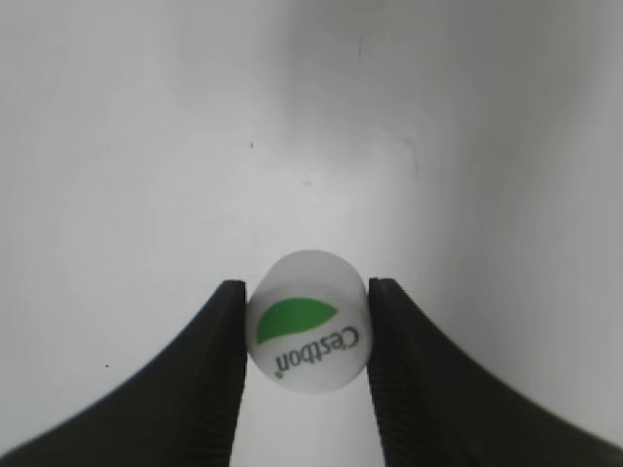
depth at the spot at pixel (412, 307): 0.100 m
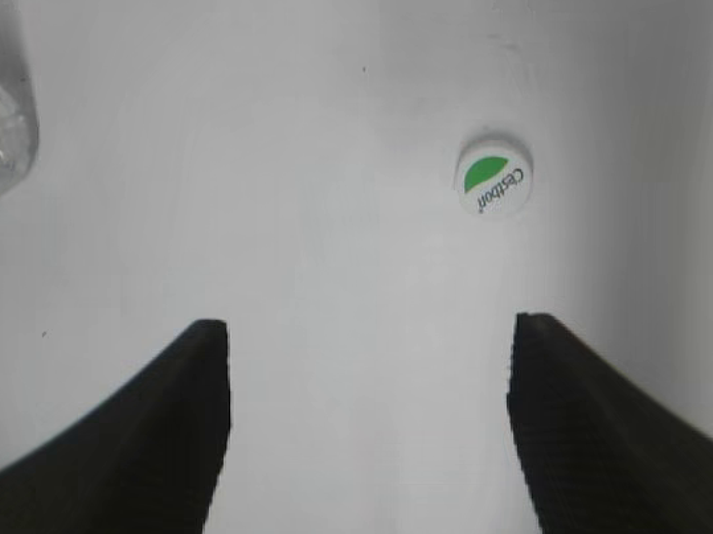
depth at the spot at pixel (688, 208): 0.253 m
